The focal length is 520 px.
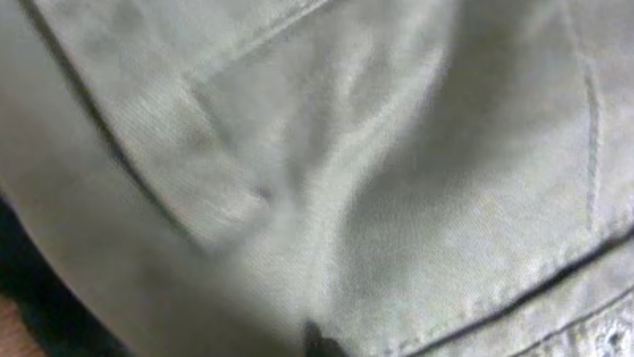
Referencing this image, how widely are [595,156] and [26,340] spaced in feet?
0.53

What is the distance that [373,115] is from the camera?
0.13 metres

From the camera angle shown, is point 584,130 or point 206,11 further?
point 584,130

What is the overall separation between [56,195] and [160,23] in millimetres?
41

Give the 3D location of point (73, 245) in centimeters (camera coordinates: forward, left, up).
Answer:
(10.1, 5.0, -1.4)

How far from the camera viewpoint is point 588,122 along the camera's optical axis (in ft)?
0.52

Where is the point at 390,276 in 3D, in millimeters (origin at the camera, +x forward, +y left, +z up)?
(135, -19, -25)

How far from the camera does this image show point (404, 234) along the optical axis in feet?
0.45

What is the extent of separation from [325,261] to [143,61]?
6.3 cm

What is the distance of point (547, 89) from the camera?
0.15m

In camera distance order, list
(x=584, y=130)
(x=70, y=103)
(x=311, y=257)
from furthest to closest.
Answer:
(x=584, y=130) → (x=311, y=257) → (x=70, y=103)

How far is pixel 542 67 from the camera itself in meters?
0.15

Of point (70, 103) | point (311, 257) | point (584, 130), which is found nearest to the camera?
point (70, 103)

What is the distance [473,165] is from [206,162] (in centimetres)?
7.4

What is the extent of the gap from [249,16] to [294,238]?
51 millimetres

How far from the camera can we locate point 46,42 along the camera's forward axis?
0.09m

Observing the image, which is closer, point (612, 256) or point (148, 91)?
point (148, 91)

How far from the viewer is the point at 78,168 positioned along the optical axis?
0.10 metres

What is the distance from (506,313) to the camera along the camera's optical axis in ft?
0.51

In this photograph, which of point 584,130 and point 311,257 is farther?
point 584,130

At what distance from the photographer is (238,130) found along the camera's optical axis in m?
0.11

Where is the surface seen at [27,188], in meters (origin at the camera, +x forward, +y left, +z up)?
(0.096, 0.057, -0.002)

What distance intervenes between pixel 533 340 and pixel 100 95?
13.9 centimetres
